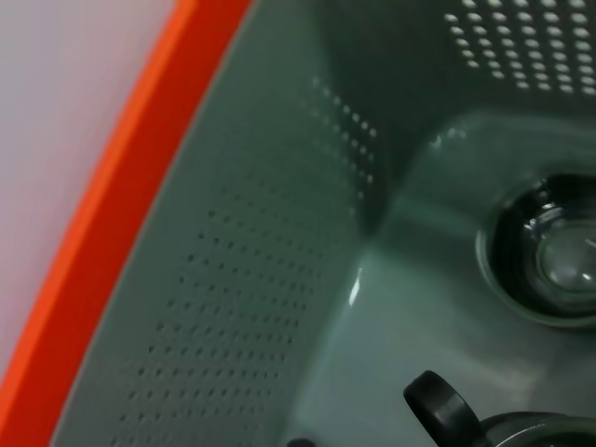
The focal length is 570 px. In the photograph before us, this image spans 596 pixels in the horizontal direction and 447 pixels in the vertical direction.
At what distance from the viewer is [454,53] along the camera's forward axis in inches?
10.39

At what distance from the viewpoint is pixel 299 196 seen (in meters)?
0.270

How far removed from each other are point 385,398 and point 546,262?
114 millimetres

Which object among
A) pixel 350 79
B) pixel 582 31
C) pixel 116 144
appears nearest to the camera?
pixel 116 144

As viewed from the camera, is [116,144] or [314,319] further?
[314,319]

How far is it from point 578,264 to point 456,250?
0.208ft

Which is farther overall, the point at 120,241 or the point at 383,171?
the point at 383,171

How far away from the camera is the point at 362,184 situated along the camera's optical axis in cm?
31.0

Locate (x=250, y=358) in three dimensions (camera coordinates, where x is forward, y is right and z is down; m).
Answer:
(0.289, -0.021, 0.067)

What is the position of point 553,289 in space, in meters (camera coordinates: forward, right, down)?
(0.272, 0.124, 0.029)

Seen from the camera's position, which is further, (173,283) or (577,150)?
(577,150)

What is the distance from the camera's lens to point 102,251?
0.194 metres

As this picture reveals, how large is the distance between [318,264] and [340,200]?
1.45 inches

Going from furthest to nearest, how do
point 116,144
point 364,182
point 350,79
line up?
point 364,182
point 350,79
point 116,144

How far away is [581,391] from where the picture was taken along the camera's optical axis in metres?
0.268

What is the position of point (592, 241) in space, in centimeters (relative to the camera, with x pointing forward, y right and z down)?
(26.8, 14.1, 0.7)

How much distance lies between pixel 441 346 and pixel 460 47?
15.4cm

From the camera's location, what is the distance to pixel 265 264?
270 millimetres

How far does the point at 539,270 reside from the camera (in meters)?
0.276

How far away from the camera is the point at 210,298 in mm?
247

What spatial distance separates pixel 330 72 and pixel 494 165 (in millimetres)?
118

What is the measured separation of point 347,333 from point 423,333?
0.046 metres

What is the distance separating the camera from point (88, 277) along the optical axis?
0.634ft
